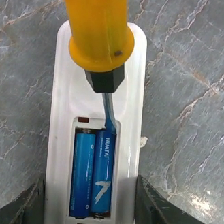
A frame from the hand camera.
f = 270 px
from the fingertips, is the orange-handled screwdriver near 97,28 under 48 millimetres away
no
